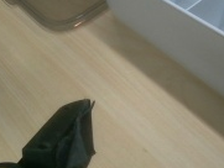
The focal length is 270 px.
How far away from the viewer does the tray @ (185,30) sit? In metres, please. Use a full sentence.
From where the picture was taken, the tray @ (185,30) is about 0.196 metres away.
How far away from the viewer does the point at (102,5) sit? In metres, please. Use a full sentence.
From where the picture was taken, the point at (102,5) is about 0.324 metres away.
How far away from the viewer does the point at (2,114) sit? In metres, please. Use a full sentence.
From where the picture was taken, the point at (2,114) is about 0.267 metres away.
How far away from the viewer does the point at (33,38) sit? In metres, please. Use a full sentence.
From where the picture was taken, the point at (33,38) is about 0.319 metres away.
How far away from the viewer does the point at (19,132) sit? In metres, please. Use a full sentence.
From where the picture was taken, the point at (19,132) is about 0.250 metres away.
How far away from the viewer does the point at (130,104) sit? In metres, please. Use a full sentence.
From where the picture was taken, the point at (130,104) is about 0.240 metres away.
